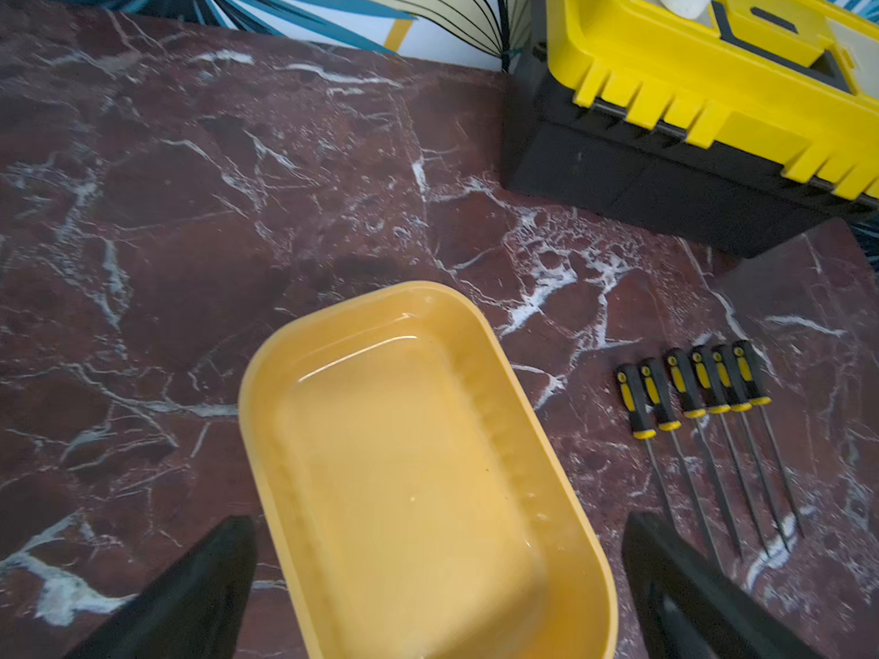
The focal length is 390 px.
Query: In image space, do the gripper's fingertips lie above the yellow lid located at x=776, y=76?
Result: no
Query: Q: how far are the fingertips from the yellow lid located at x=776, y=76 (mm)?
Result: 373 millimeters
